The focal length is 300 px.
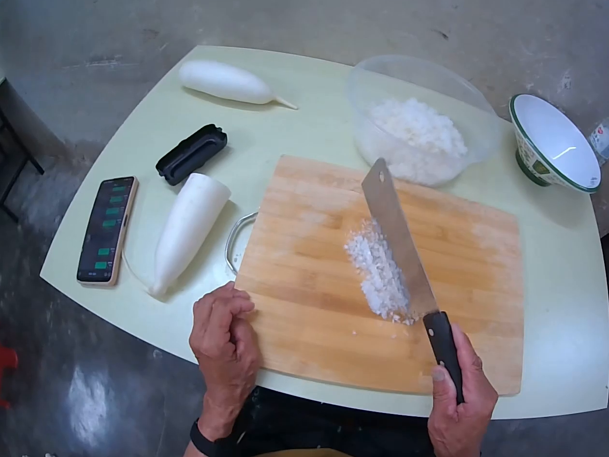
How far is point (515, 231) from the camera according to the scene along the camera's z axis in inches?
14.42

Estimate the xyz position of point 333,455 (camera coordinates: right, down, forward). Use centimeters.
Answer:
(2.7, 32.6, 33.6)

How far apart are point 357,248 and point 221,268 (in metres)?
0.166

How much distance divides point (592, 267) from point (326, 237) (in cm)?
50.9

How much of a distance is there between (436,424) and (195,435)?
9.99 inches

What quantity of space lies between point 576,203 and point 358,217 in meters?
0.492

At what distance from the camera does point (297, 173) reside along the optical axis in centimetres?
40.4

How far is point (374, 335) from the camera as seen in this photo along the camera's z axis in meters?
0.305

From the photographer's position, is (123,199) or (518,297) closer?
(518,297)

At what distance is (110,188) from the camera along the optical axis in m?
0.392

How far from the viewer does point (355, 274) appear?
1.099ft

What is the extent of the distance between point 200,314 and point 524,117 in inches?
25.85

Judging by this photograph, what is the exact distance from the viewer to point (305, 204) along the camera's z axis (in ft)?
1.246

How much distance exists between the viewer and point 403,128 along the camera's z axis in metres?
0.390

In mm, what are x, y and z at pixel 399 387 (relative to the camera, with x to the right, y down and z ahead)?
(99, 176, 281)

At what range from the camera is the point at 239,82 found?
1.522 feet

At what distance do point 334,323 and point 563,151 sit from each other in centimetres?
57.4

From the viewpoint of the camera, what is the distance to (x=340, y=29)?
1.570 feet

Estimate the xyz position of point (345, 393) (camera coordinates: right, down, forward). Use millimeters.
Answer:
(39, 180, 288)
